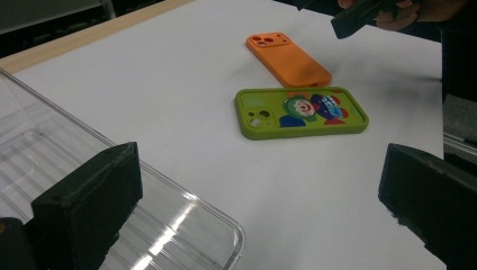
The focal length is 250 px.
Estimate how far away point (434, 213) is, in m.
0.07
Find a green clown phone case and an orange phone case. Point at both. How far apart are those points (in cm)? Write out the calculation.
Green clown phone case: pixel (280, 113), depth ≈ 28.2 cm
Orange phone case: pixel (298, 72), depth ≈ 34.8 cm
Difference across the image ≈ 7.4 cm
Depth difference = 34.8 − 28.2 = 6.6 cm
Total distance = √(difference across the image² + depth difference²) = √(7.4² + 6.6²) = 9.9 cm
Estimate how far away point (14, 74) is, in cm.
31.5
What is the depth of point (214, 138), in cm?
26.2
